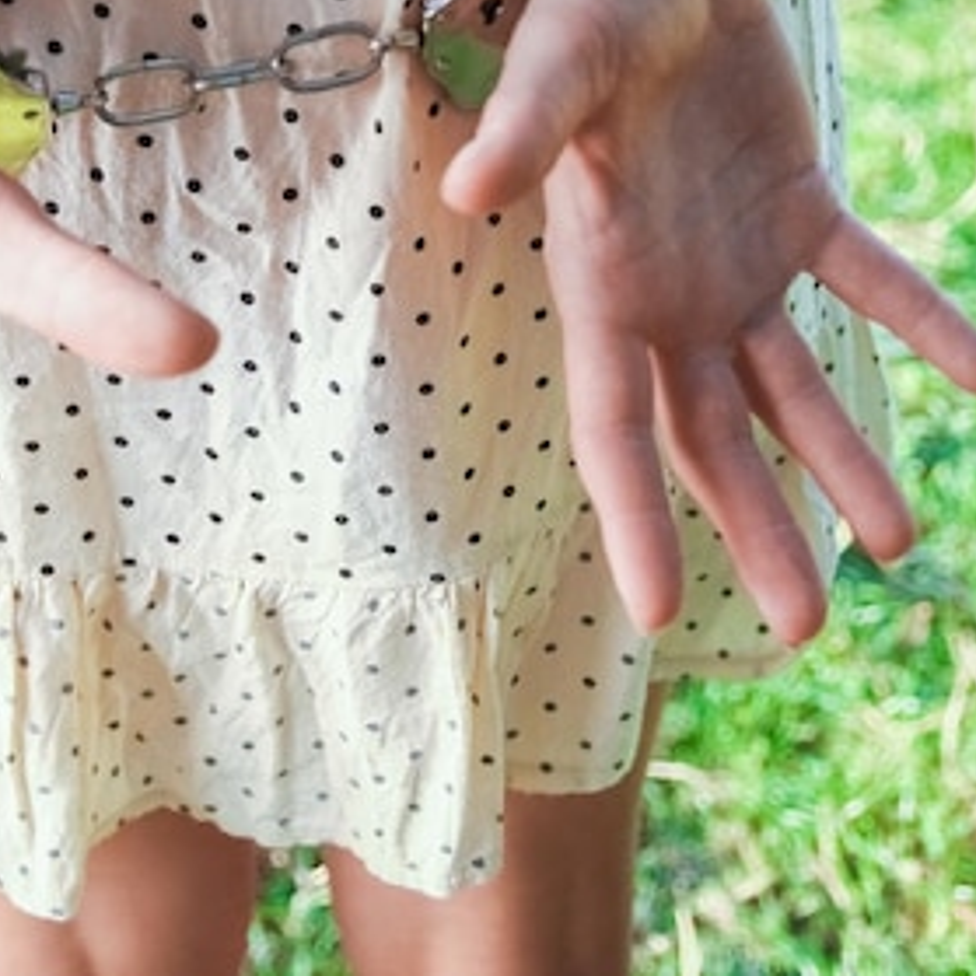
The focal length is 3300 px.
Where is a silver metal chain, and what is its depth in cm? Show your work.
Position in the image: (211, 78)
Edges: (50, 103), (421, 40)
Apparent size = sqrt((421 - 50)^2 + (103 - 40)^2) = 376 px
Actual size ≈ 7.5 cm
Depth = focal length * actual size / apparent size = 3300 * 7.5 / 376 = 65.8 cm
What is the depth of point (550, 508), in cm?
73.1
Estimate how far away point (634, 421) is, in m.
0.609
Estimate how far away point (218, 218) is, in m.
0.679
